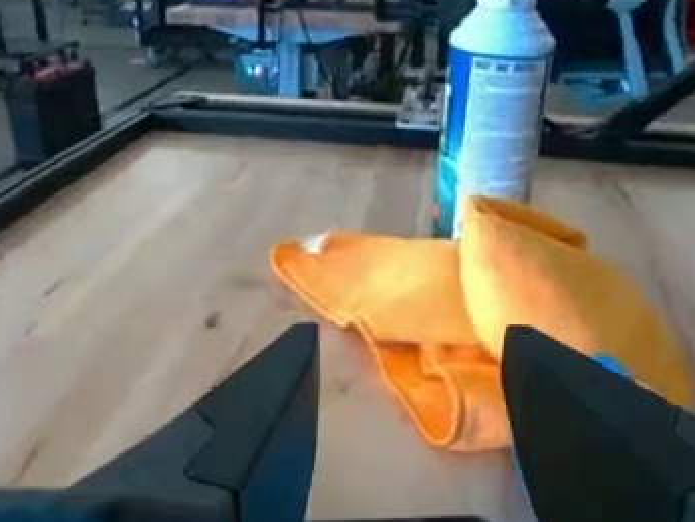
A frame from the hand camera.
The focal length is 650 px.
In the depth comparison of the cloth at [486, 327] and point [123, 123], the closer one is the cloth at [486, 327].
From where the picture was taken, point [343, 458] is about 308 mm away.
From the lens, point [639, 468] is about 65 mm away.
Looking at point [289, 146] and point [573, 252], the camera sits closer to point [573, 252].
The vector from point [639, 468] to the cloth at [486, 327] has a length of 280 mm.
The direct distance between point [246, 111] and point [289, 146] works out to 96 mm.
